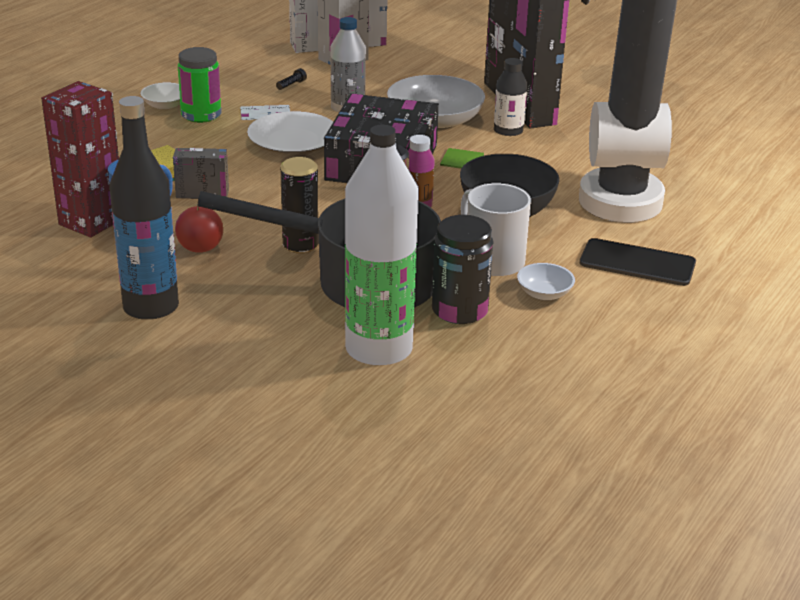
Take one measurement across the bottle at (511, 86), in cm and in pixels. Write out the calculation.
Actual span ≈ 13.4 cm
Endpoints: (508, 135), (513, 58)
Span in pixels = √((513 − 508)² + (135 − 58)²) = 77 px
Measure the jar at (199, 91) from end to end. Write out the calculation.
Actual span ≈ 12.8 cm
Endpoints: (196, 47), (202, 122)
Span in pixels = √((202 − 196)² + (122 − 47)²) = 75 px
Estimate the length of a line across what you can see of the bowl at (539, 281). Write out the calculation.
Actual span ≈ 7.7 cm
Endpoints: (519, 281), (574, 281)
Span in pixels = 574 − 519 = 55 px
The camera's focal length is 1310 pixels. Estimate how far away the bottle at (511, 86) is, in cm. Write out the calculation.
Depth = focal length × actual span / span in pixels = 1310 × 13.4 / 77 = 228.0 cm
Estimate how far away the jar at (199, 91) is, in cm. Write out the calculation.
Depth = focal length × actual span / span in pixels = 1310 × 12.8 / 75 = 223.6 cm
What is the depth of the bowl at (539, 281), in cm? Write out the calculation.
Depth = focal length × actual span / span in pixels = 1310 × 7.7 / 55 = 183.4 cm
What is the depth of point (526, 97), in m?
2.270
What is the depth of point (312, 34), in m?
2.529
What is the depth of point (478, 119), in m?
2.309
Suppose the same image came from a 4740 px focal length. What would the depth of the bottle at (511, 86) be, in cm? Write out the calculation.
Depth = focal length × actual span / span in pixels = 4740 × 13.4 / 77 = 824.9 cm
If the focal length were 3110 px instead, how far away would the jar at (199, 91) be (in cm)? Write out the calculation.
Depth = focal length × actual span / span in pixels = 3110 × 12.8 / 75 = 530.8 cm
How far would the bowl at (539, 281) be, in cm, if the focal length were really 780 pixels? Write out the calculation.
Depth = focal length × actual span / span in pixels = 780 × 7.7 / 55 = 109.2 cm
